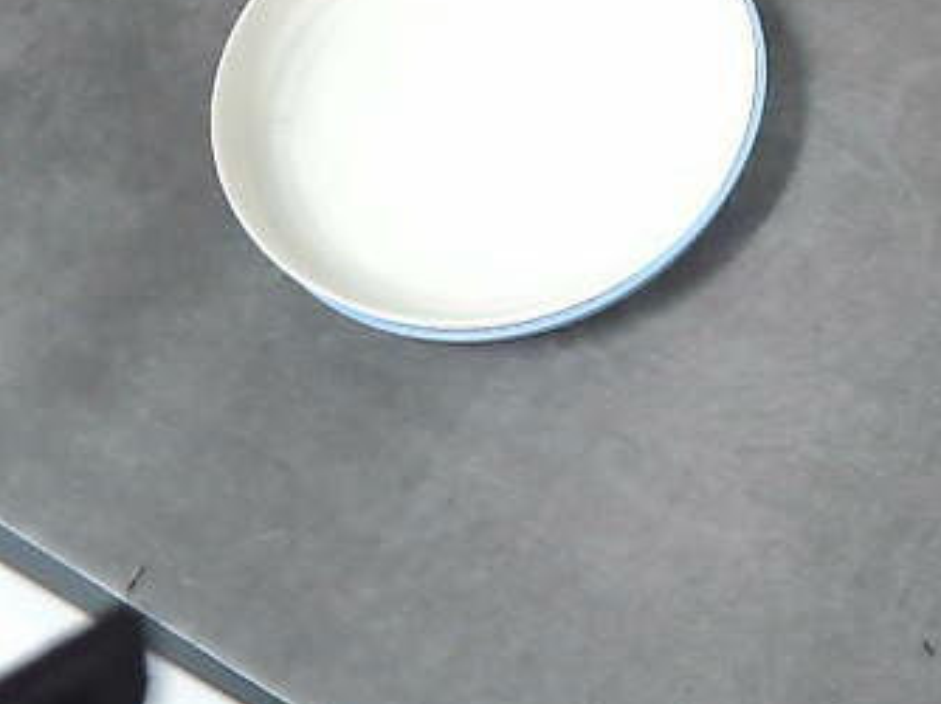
Q: How far to the left or right of where the gripper is pointing is the blue plate @ (714, 195)? No need to be exact.
A: Probably 37 mm right.
Q: Guess how far the blue plate @ (714, 195) is from the lens. No need to be exact.
A: Approximately 441 mm.
Q: Would the hand remain short of the white plate @ (485, 91) following a 200 mm forward move along its axis? (Y/N)
A: Y.
